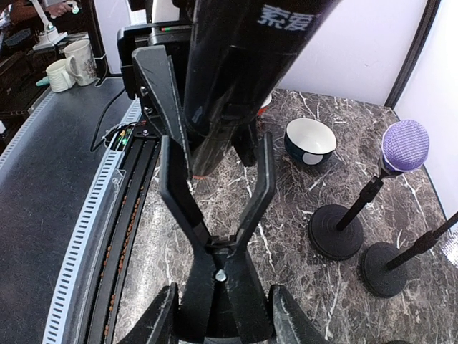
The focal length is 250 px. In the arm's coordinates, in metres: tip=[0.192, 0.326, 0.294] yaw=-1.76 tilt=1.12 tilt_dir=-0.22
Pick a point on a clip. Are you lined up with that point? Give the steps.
Clip: pixel (232, 262)
Going straight down, the gripper lands at: (223, 297)
Gap right in the image ≈ 0.004 m
Gap up in the image ≈ 0.013 m
Image right, in the arm's axes = (cos(yaw), sin(yaw)) = (cos(-1.76), sin(-1.76)) = (-0.188, -0.982)
Image up, in the arm's axes = (-sin(yaw), cos(yaw)) = (0.982, -0.188)
Move = gap right × image right + gap up × image up = 0.004 × (-0.188, -0.982) + 0.013 × (0.982, -0.188) = (0.012, -0.006) m
New position = tip + move = (0.192, 0.326) + (0.012, -0.006) = (0.204, 0.320) m
Length of the move = √(0.012² + (-0.006)²) = 0.013 m
Lined up (within 0.02 m)? 0.013 < 0.02, so yes
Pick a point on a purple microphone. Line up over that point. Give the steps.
Purple microphone: pixel (406, 145)
Going straight down, the gripper lands at: (223, 297)
Gap right in the image ≈ 0.159 m
Gap up in the image ≈ 0.106 m
Image right, in the arm's axes = (cos(yaw), sin(yaw)) = (cos(-1.76), sin(-1.76)) = (-0.188, -0.982)
Image up, in the arm's axes = (-sin(yaw), cos(yaw)) = (0.982, -0.188)
Move = gap right × image right + gap up × image up = 0.159 × (-0.188, -0.982) + 0.106 × (0.982, -0.188) = (0.074, -0.176) m
New position = tip + move = (0.192, 0.326) + (0.074, -0.176) = (0.266, 0.150) m
Length of the move = √(0.074² + (-0.176)²) = 0.191 m
Lined up before the move (within 0.02 m)? 0.191 ≥ 0.02, so no
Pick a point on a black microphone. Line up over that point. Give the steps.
Black microphone: pixel (338, 233)
Going straight down, the gripper lands at: (223, 297)
Gap right in the image ≈ 0.219 m
Gap up in the image ≈ 0.146 m
Image right, in the arm's axes = (cos(yaw), sin(yaw)) = (cos(-1.76), sin(-1.76)) = (-0.188, -0.982)
Image up, in the arm's axes = (-sin(yaw), cos(yaw)) = (0.982, -0.188)
Move = gap right × image right + gap up × image up = 0.219 × (-0.188, -0.982) + 0.146 × (0.982, -0.188) = (0.102, -0.243) m
New position = tip + move = (0.192, 0.326) + (0.102, -0.243) = (0.294, 0.083) m
Length of the move = √(0.102² + (-0.243)²) = 0.264 m
Lined up before the move (within 0.02 m)? 0.264 ≥ 0.02, so no
